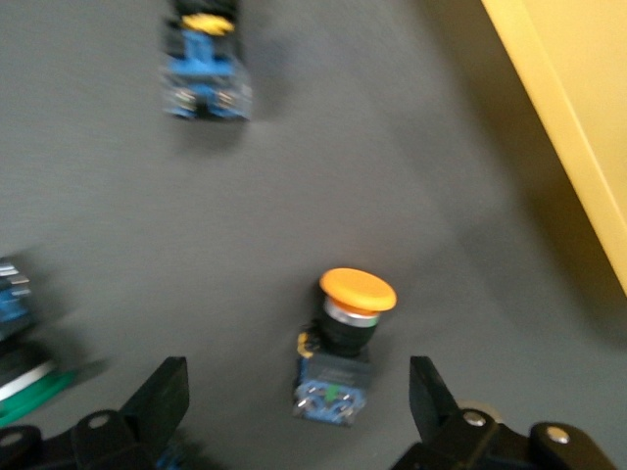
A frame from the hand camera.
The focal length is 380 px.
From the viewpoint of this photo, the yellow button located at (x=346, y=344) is 20 centimeters away.
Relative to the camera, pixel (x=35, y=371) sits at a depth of 19 centimeters.
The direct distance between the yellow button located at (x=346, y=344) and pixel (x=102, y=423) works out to 12 centimeters.
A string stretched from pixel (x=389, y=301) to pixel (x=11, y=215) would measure 20 centimeters.
